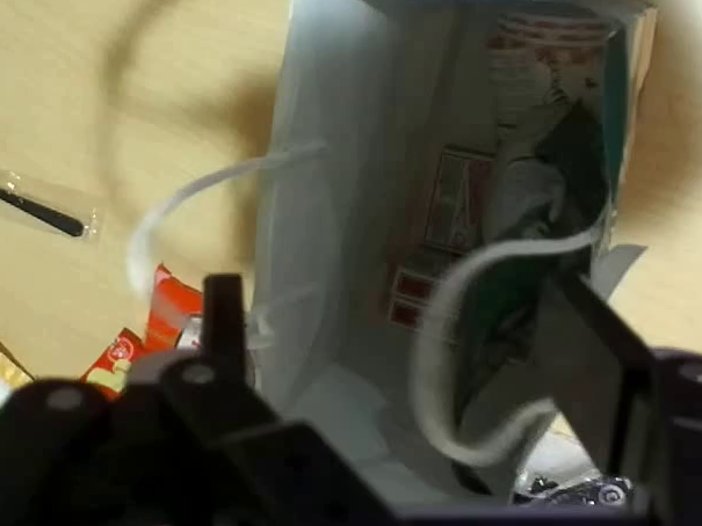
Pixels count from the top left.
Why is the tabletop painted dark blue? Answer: It isn't; it's a light wood color.
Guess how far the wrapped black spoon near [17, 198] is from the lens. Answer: About 26.5 inches
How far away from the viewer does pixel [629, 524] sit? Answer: About 4.0 inches
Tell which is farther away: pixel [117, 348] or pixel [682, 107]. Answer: Pixel [117, 348]
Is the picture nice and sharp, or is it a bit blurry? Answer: It's somewhat blurry, especially around the bag's handles.
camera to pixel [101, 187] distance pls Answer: About 25.5 inches
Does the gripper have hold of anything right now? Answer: I can't tell for sure, because the dark gripper parts are blurry and overlap the bag from this angle.
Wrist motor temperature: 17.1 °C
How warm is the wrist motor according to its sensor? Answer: The wrist motor temperature reads 17.1 °C.
